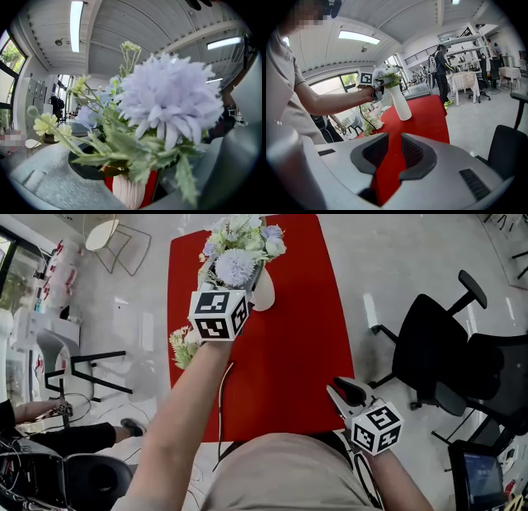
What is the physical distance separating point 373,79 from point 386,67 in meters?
4.794

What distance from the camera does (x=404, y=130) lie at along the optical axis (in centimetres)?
33.2

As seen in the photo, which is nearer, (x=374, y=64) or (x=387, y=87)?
(x=387, y=87)

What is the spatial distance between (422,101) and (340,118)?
9.878 feet

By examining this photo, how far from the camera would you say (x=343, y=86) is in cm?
215.0

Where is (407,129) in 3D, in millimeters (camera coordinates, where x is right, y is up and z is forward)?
(65, -145, 331)

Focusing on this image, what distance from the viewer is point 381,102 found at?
280.0cm

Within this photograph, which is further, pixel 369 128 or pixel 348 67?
pixel 348 67

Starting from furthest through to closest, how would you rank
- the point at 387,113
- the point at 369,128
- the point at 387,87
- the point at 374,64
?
the point at 374,64 > the point at 387,113 > the point at 369,128 > the point at 387,87

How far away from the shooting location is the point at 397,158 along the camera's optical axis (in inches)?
7.68

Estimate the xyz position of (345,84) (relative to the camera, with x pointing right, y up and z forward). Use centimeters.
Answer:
(-227.0, 89.2, 227.7)

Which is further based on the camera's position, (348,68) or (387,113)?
(348,68)

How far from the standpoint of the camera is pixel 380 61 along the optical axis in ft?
10.592

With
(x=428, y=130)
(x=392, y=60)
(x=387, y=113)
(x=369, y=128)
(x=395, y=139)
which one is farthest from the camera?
(x=392, y=60)

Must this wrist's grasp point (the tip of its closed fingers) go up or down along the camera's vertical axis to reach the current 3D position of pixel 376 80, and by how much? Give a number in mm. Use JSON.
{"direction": "up", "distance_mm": 169}

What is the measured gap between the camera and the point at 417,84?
6137mm

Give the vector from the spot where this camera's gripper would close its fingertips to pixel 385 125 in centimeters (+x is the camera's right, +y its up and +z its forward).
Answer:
(-7.9, -11.9, 35.8)

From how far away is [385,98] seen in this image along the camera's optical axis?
302.6 cm

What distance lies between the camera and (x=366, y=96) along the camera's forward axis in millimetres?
289

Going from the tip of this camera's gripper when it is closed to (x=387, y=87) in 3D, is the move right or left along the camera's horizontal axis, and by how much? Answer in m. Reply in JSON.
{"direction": "left", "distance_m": 0.043}

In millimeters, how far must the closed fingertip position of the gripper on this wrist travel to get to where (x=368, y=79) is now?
257

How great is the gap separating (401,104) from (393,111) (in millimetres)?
308

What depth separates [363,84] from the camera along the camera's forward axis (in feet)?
0.826

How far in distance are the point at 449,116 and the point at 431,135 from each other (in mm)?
1409

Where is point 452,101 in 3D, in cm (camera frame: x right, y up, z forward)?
(170.7, 6.5, 149.1)

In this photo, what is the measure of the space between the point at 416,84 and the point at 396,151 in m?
6.904

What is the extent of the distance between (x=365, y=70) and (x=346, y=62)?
1032 millimetres
